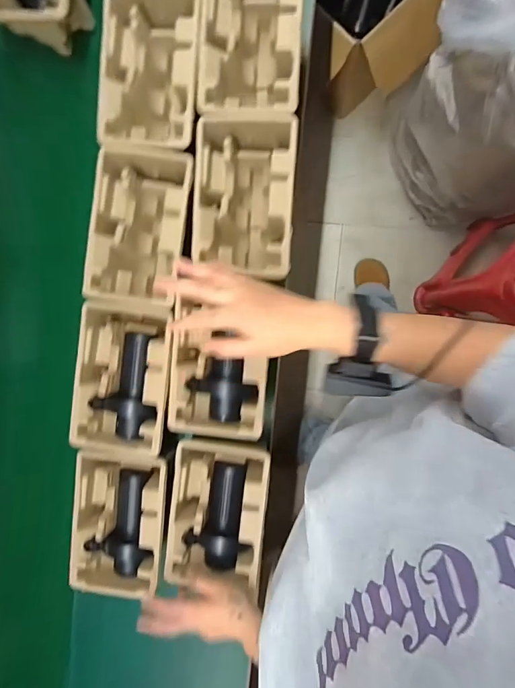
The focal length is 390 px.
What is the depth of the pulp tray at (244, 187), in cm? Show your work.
Opposite edges: (248, 116), (240, 269)
Physical size ≈ 24.7 cm
Size in the image = √((248 - 240)² + (269 - 116)²) = 153 px
Depth = focal length · physical size / size in the image = 390 · 24.7 / 153 = 63.0 cm
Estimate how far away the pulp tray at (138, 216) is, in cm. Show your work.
Opposite edges: (147, 148), (128, 302)
Physical size ≈ 25.2 cm
Size in the image = √((147 - 128)² + (302 - 148)²) = 155 px
Depth = focal length · physical size / size in the image = 390 · 25.2 / 155 = 63.4 cm
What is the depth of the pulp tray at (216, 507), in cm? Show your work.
Opposite edges: (195, 438), (180, 582)
Physical size ≈ 22.8 cm
Size in the image = √((195 - 180)² + (582 - 438)²) = 145 px
Depth = focal length · physical size / size in the image = 390 · 22.8 / 145 = 61.3 cm
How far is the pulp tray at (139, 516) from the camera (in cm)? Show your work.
Opposite edges: (122, 460), (112, 596)
Physical size ≈ 22.8 cm
Size in the image = √((122 - 112)² + (596 - 460)²) = 136 px
Depth = focal length · physical size / size in the image = 390 · 22.8 / 136 = 65.4 cm
